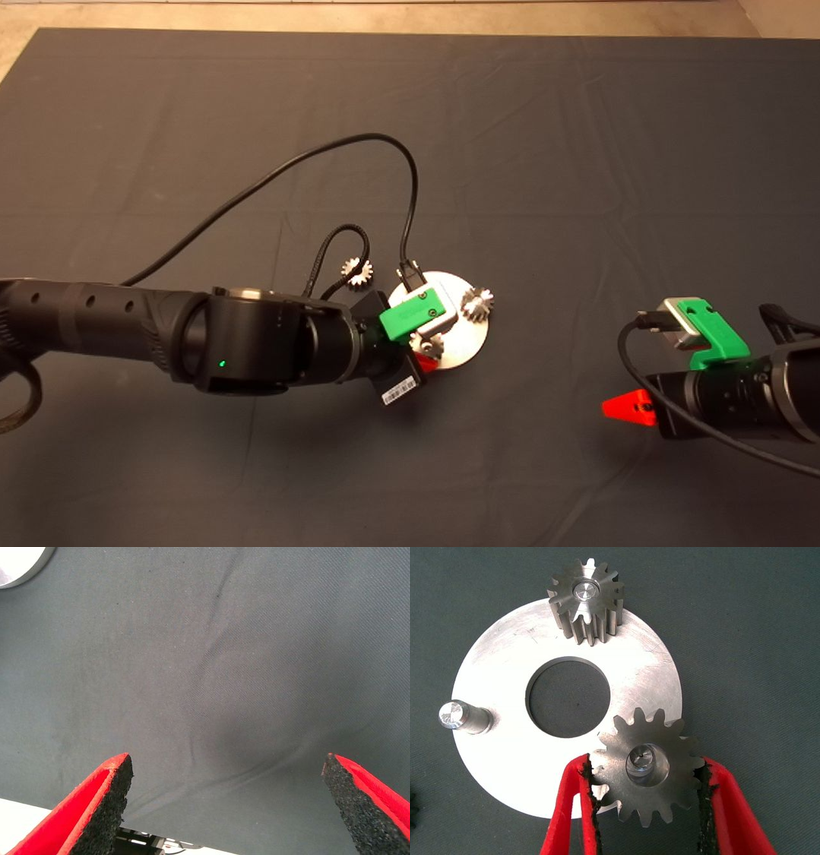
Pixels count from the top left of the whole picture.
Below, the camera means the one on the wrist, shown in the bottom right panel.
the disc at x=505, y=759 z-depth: 14 cm.
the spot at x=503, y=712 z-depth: 14 cm.
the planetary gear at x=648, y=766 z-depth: 9 cm.
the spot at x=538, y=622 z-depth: 16 cm.
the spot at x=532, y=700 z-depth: 15 cm.
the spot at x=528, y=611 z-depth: 16 cm.
